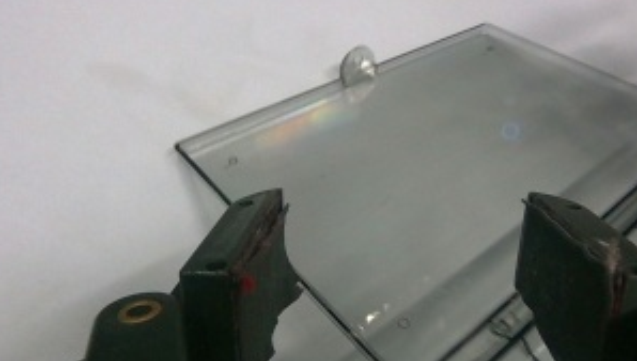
> How far does the camera sit from the lid at <443, 180>? In millimeters, please. Return JSON.
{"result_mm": 194}
> How far does the camera sit from the spot at <1, 101>? In millimeters, please. Return JSON.
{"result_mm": 184}
> How far does the camera sit from the spot at <133, 137>? In millimeters, please. Return JSON.
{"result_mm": 183}
> How far does the camera sit from the spot at <184, 50>? In millimeters, please. Return JSON.
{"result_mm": 214}
> How far does the camera sit from the spot at <129, 349>? In millimeters, please. Return JSON.
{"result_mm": 62}
> How far does the camera sit from the spot at <35, 63>? In millimeters, please. Return JSON.
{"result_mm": 197}
